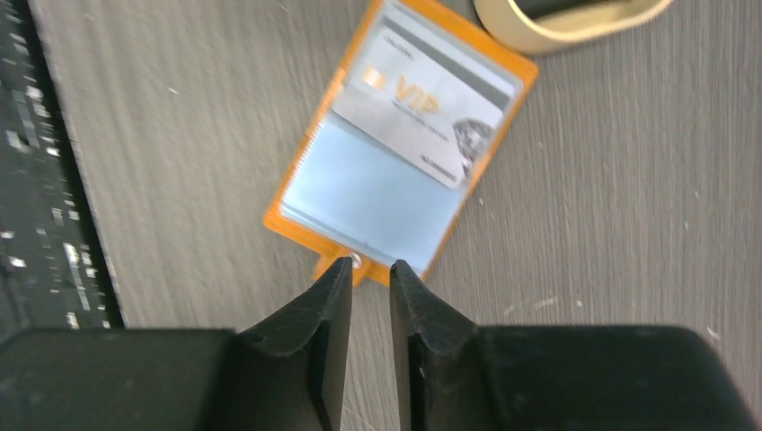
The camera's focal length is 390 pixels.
> Depth to the thin credit card located at <403, 99>, please.
A) 216 mm B) 459 mm C) 2072 mm D) 975 mm
A)
> Width across the thin credit card located at <403, 99>, please.
A) 32 mm B) 53 mm
B)
> What length does the thin credit card located at <403, 99> have?
A) 87 mm B) 154 mm
A)
